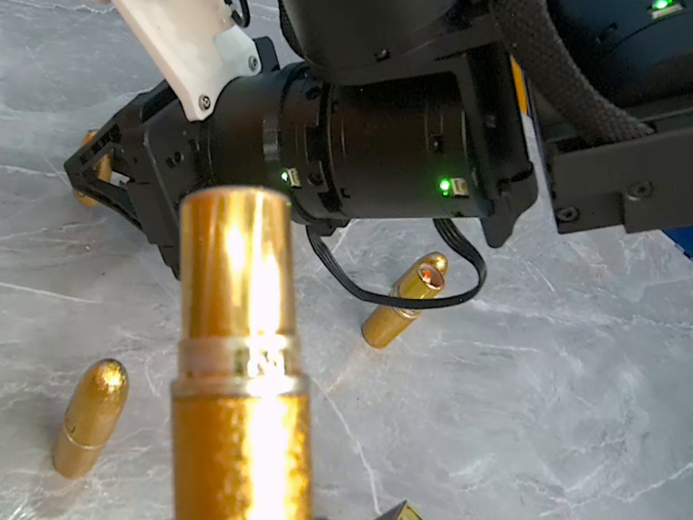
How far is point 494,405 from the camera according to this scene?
38.9 cm

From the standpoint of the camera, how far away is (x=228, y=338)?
2.96 inches

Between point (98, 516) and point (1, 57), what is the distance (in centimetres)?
26.4

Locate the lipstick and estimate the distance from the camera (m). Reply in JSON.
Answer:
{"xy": [242, 426], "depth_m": 0.074}

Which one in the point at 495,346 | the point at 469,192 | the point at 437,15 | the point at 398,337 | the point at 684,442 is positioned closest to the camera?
the point at 437,15

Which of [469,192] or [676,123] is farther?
[469,192]

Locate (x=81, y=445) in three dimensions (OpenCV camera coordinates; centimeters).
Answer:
(-10.0, 6.4, 22.2)

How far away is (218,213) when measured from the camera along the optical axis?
0.076m

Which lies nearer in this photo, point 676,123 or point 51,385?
point 676,123

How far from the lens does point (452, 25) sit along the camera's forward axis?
0.173 m

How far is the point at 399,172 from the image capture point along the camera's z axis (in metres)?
0.210

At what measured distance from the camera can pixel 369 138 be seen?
0.210 meters

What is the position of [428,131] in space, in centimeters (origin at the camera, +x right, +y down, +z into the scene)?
(2.4, -3.9, 20.2)

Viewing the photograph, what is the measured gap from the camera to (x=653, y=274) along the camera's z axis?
56.8 cm

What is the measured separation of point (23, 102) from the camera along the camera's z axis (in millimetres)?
335

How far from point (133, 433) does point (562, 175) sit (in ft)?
0.655

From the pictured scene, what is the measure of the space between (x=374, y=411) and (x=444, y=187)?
16.7cm
